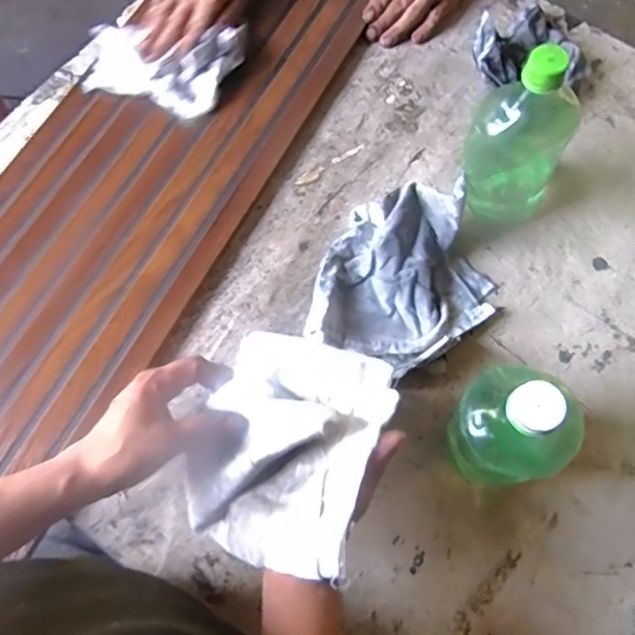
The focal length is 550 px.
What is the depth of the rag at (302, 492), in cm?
39.8
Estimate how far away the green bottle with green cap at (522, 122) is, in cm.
51.2
